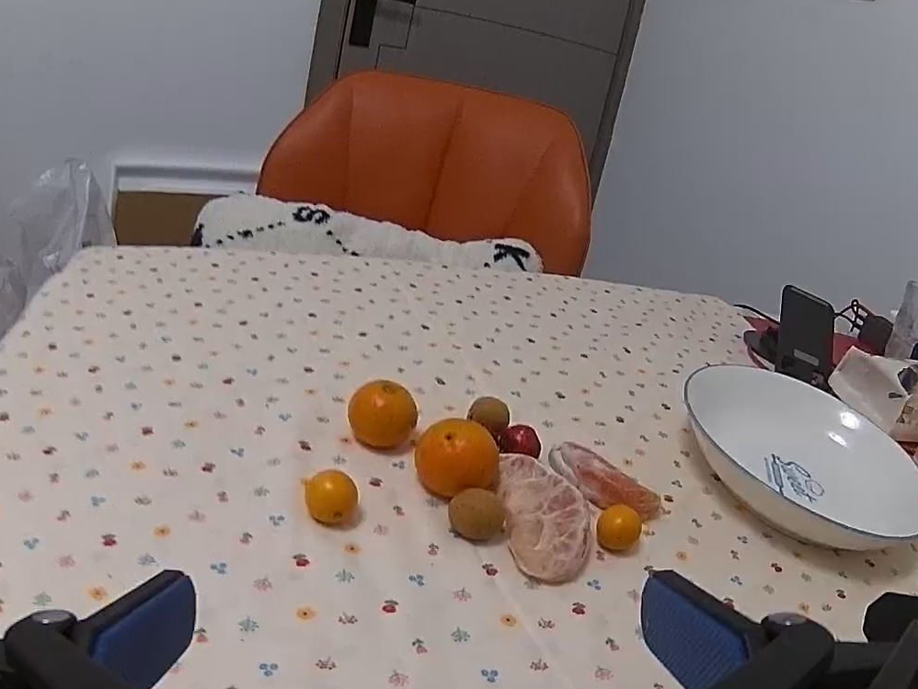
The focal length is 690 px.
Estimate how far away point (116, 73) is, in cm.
146.5
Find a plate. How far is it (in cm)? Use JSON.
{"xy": [788, 449], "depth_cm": 46.5}
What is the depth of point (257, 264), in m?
0.590
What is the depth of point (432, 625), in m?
0.283
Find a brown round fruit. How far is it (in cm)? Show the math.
Position in the image: (476, 515)
Edge pixels: (449, 515), (505, 515)
Size in pixels = 505 − 449 = 56 px
Physical size ≈ 2.7 cm
Depth = focal length × physical size / size in pixels = 690 × 2.7 / 56 = 33.3 cm
